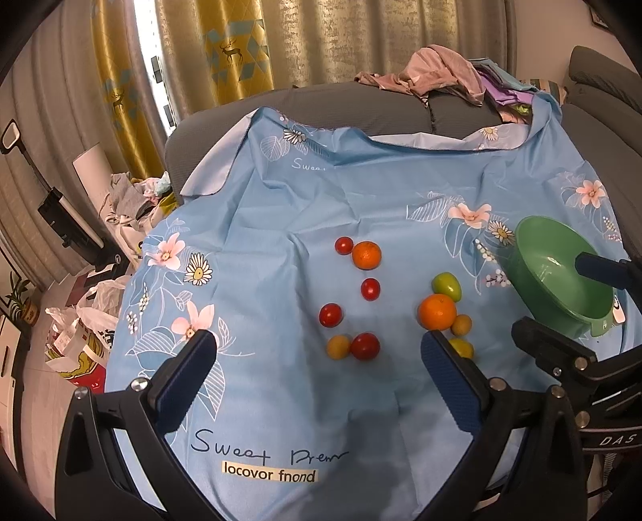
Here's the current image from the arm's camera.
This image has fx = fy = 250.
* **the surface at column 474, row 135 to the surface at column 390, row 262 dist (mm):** 510
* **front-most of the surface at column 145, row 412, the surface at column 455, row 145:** surface at column 145, row 412
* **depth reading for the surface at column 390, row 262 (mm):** 352
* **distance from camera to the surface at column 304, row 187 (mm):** 506
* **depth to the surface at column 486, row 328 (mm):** 251
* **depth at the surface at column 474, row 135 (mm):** 522
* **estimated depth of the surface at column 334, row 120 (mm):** 542
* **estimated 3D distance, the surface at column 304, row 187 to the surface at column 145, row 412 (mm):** 501
